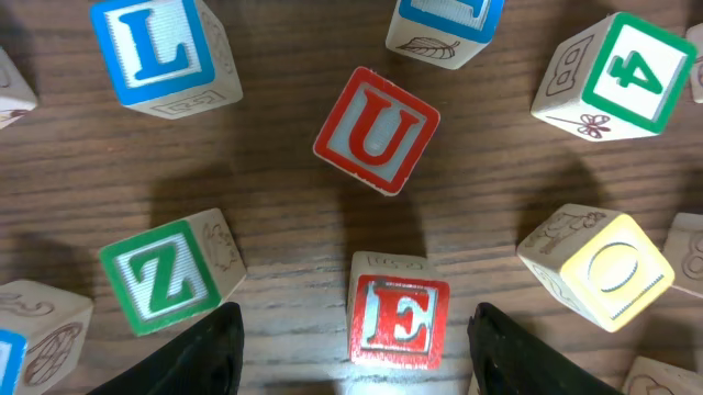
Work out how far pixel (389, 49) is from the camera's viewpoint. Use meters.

0.14 m

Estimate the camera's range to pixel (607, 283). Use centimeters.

12 cm

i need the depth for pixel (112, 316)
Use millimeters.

139 mm

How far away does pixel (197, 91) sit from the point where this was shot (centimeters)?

11 cm

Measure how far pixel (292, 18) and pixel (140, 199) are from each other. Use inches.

4 in

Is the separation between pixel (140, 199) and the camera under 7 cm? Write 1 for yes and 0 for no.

0

